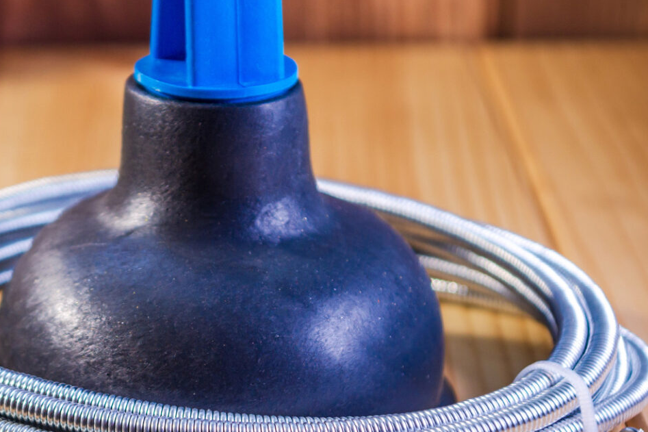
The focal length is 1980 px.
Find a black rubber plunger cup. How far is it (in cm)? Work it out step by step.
Location: (224, 278)
Endpoints: (35, 243), (441, 322)
Size in the image = √((441 − 35)² + (322 − 243)²) = 414 px
True size ≈ 11.9 cm
Depth = focal length × true size ÷ size in the image = 1980 × 11.9 ÷ 414 = 56.9 cm
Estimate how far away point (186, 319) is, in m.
0.550
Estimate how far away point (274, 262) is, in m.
0.561
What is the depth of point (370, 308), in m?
0.558
